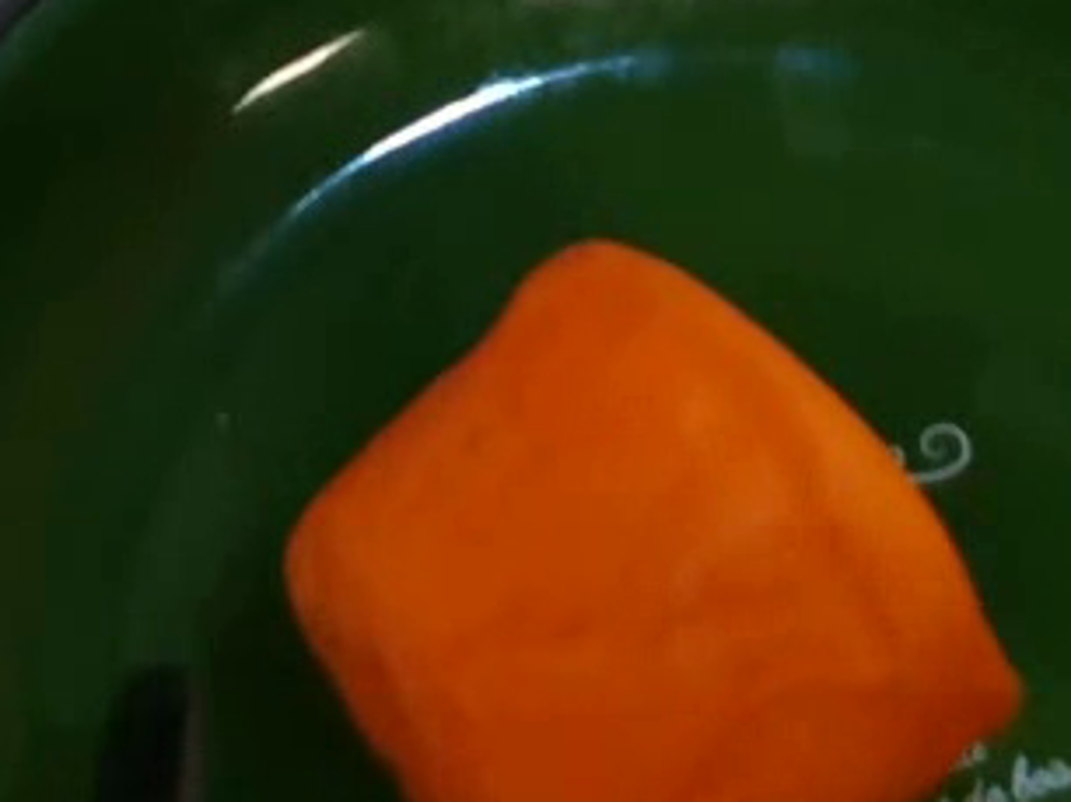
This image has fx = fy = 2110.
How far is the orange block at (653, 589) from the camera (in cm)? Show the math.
Actual size ≈ 5.1 cm
Endpoints: (401, 779), (869, 428)
Apparent size = √((869 − 401)² + (779 − 428)²) = 585 px
Depth = focal length × actual size / apparent size = 2110 × 5.1 / 585 = 18.4 cm
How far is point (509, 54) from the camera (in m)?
0.25
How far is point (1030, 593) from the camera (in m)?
0.23
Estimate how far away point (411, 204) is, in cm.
24.5
